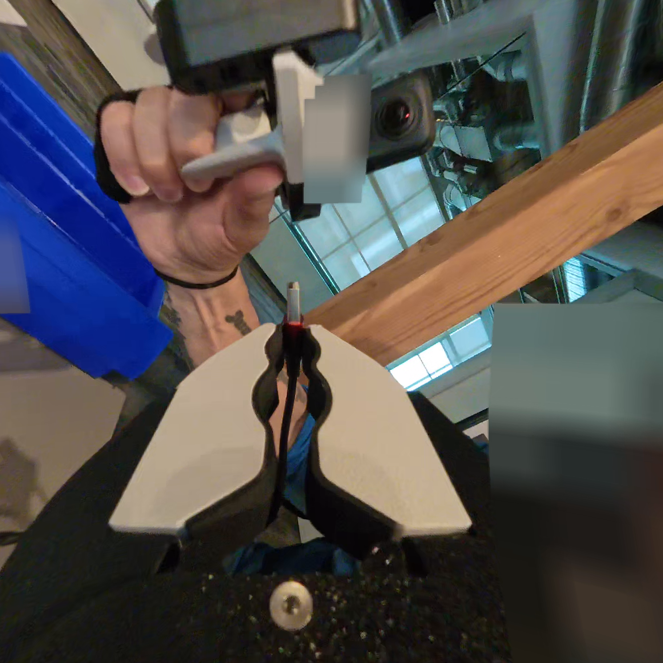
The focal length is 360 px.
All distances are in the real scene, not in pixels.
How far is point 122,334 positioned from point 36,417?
9.3 centimetres

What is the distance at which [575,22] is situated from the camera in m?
1.978

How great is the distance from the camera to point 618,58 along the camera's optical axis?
182.1 cm

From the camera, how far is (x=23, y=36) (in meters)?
2.581

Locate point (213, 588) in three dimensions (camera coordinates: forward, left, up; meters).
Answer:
(0.047, 0.017, -0.036)

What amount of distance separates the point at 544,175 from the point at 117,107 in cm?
93.5

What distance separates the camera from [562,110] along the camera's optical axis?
2.198 m

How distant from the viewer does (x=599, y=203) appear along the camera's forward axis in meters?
0.840

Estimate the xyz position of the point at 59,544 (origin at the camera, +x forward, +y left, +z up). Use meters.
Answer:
(0.053, 0.045, -0.035)

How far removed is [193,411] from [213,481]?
22 mm

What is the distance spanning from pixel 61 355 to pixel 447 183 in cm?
528.9

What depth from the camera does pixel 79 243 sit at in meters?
0.427

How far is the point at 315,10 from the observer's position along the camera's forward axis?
4.23 inches

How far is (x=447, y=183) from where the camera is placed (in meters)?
4.943

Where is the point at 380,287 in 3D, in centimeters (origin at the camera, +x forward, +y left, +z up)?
(90.4, -11.4, 10.4)

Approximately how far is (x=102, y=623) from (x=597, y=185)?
1.021m

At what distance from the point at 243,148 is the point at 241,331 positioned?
0.593ft

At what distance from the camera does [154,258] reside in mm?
239
